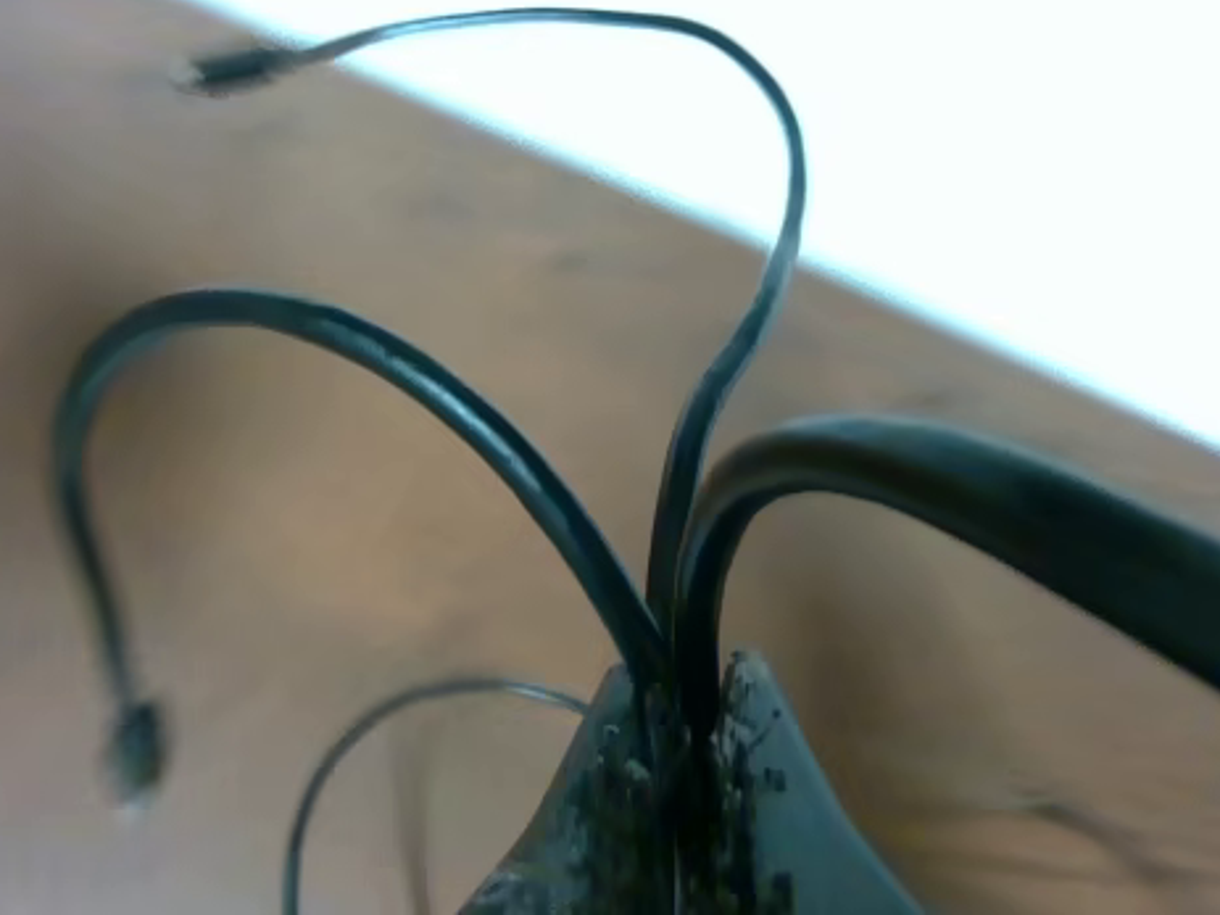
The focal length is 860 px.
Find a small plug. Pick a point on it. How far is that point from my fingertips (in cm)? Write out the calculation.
Where the fingertips would meet: pixel (662, 751), depth ≈ 9.5 cm
Small plug: pixel (135, 758), depth ≈ 33.4 cm
Ahead = object depth - fingertip depth = 33.4 - 9.5 = 23.9 cm
Right of the fingertips ≈ -20.8 cm
Down from the fingertips ≈ 9.2 cm
Straight-line distance = sqrt(ahead^2 + right^2 + down^2) = sqrt(23.9^2 + (-20.8)^2 + 9.2^2) = 33.0 cm
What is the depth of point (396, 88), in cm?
57.4
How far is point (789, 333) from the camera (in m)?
0.542
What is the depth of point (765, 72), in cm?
50.3
